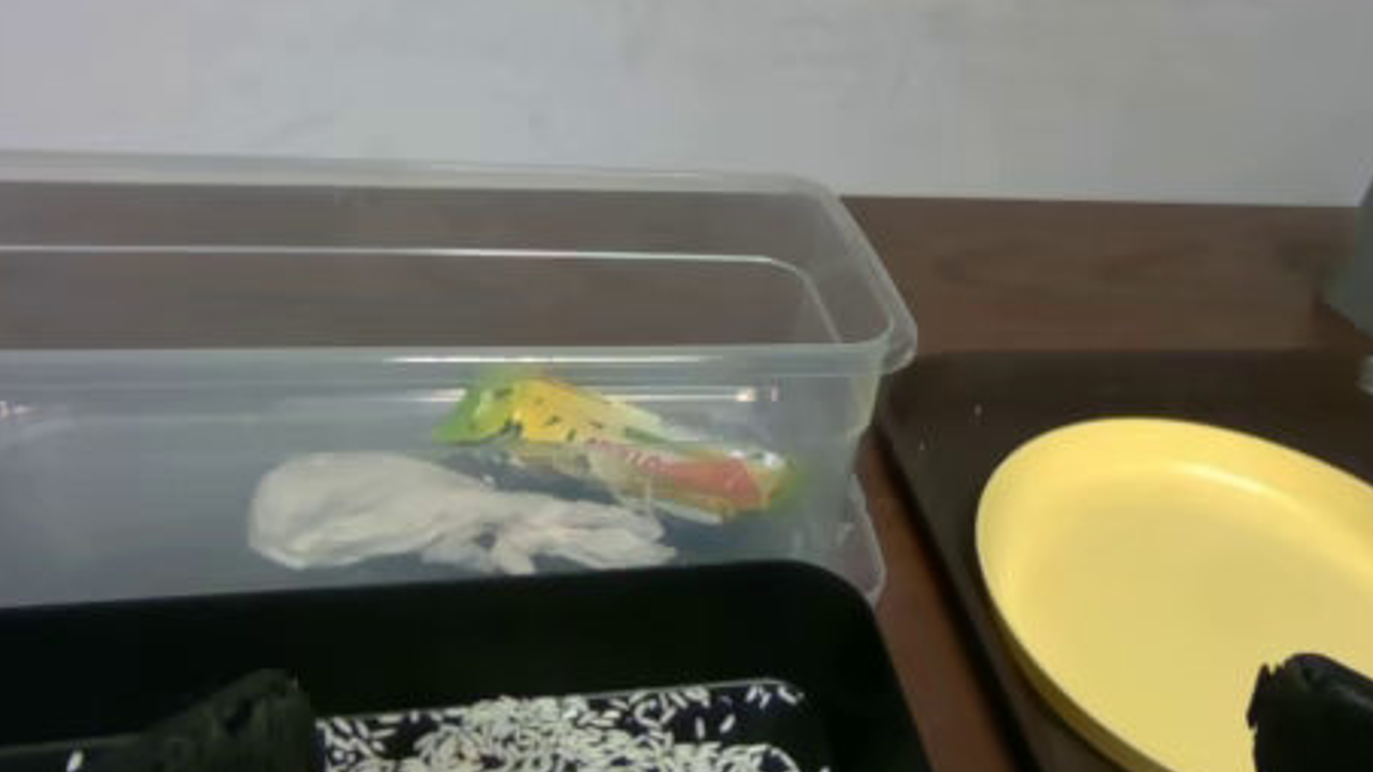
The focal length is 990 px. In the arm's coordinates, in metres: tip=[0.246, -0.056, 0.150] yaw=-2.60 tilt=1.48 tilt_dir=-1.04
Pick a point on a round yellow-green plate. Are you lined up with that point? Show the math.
Round yellow-green plate: at (1192, 557)
Going straight down, the gripper lands: below the picture
Gap right in the picture ≈ 0.173 m
Gap up in the picture ≈ 0.209 m
Picture right, in the arm's axes = (cos(yaw), sin(yaw)) = (cos(-2.60), sin(-2.60)) = (-0.857, -0.516)
Picture up, in the arm's axes = (-sin(yaw), cos(yaw)) = (0.516, -0.857)
Move = gap right × picture right + gap up × picture up = 0.173 × (-0.857, -0.516) + 0.209 × (0.516, -0.857) = (-0.040, -0.268) m
New position = tip + move = (0.246, -0.056) + (-0.040, -0.268) = (0.206, -0.324) m
Distance to move = √((-0.040)² + (-0.268)²) = 0.271 m
Lined up (within 0.02 m)? 0.271 ≥ 0.02, so no
